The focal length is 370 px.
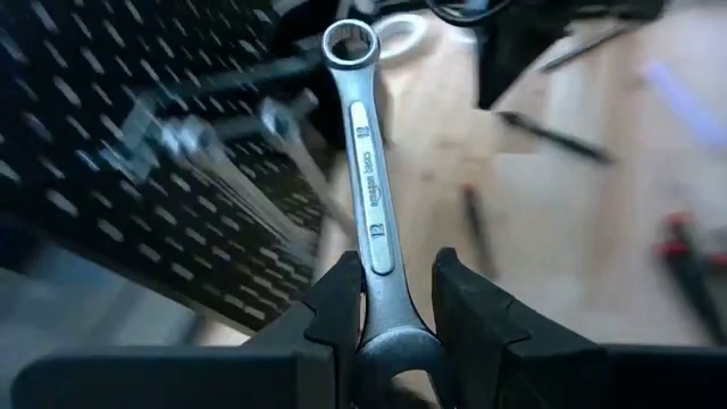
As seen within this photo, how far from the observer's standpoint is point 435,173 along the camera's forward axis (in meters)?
0.436

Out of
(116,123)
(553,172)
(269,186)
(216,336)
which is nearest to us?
(116,123)

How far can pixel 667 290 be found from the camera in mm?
284

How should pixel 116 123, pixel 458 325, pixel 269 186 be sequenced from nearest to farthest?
1. pixel 458 325
2. pixel 116 123
3. pixel 269 186

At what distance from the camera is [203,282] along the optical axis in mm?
247

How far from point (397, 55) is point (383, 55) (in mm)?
23

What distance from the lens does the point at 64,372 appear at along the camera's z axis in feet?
0.115

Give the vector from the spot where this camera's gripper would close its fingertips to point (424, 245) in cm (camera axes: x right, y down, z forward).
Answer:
(5.1, 2.1, 27.7)

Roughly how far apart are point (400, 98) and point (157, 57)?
1.184 ft

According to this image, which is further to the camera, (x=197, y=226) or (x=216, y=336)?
(x=216, y=336)

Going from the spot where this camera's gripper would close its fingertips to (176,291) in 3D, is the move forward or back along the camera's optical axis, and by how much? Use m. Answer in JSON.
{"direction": "forward", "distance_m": 0.119}

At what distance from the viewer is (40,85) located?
0.172 meters

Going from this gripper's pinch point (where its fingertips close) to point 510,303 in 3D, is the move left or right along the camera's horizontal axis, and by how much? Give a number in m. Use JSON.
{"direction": "right", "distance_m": 0.019}

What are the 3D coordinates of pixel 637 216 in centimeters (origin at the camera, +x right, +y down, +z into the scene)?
(24.1, 0.8, 32.3)

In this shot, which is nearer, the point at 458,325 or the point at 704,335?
the point at 458,325

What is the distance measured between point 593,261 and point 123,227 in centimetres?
35.2

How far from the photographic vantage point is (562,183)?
36.8 centimetres

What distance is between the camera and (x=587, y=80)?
0.428 metres

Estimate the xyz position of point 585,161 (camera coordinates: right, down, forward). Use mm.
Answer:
(223, -46, 371)

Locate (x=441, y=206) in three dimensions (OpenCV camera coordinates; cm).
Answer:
(8.3, -0.1, 40.7)

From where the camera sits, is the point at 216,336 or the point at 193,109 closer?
the point at 193,109

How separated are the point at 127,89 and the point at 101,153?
0.044 m

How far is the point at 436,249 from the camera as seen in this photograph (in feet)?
1.247

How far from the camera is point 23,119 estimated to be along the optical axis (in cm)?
16.4

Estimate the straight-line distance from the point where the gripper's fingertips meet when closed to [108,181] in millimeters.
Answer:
174

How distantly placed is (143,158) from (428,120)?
1.181 feet

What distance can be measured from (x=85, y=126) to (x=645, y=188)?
42.7 centimetres
